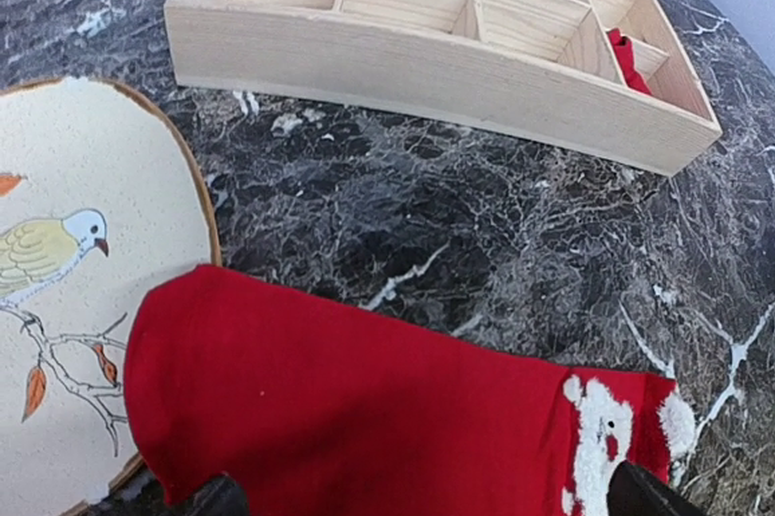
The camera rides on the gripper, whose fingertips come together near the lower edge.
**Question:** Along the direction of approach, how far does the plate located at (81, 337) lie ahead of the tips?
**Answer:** Roughly 5.5 cm ahead of the tips.

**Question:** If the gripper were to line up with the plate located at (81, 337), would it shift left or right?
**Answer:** It's left for the plate located at (81, 337).

